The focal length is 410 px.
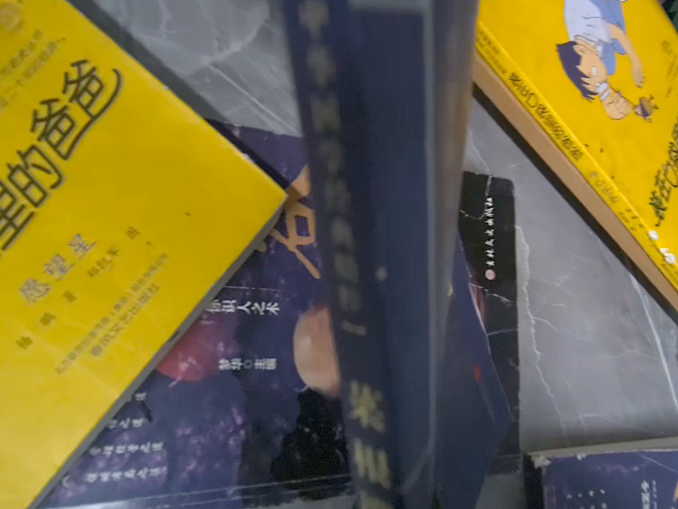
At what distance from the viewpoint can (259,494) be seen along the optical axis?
15.8 centimetres

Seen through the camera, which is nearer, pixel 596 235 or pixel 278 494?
pixel 278 494

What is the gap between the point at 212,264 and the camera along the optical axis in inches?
6.15

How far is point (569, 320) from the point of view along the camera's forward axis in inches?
9.64

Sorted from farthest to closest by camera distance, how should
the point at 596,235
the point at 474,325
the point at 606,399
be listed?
the point at 596,235
the point at 606,399
the point at 474,325

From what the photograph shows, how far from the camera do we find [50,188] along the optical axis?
15.1cm

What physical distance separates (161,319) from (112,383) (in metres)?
0.023

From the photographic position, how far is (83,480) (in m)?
0.146

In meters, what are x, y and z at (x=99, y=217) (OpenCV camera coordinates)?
(-0.079, -0.011, 0.152)

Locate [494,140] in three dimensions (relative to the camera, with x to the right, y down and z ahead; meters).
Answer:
(0.103, -0.069, 0.263)

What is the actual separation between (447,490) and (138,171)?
163mm

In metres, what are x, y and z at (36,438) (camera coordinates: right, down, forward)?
(-0.089, 0.052, 0.134)

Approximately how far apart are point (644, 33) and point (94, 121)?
1.028ft

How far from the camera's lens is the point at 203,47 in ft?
0.717

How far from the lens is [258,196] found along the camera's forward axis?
6.51 inches

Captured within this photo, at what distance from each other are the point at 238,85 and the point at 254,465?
0.546 ft

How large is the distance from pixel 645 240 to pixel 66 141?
28.1 cm

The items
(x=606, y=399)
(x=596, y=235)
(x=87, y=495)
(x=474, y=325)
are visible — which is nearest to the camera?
(x=87, y=495)

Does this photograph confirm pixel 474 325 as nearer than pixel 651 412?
Yes

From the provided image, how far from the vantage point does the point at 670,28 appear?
0.866 feet

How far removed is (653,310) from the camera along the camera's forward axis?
270 mm

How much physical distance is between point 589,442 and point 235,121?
0.261 meters

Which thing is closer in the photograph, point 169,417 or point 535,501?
point 169,417
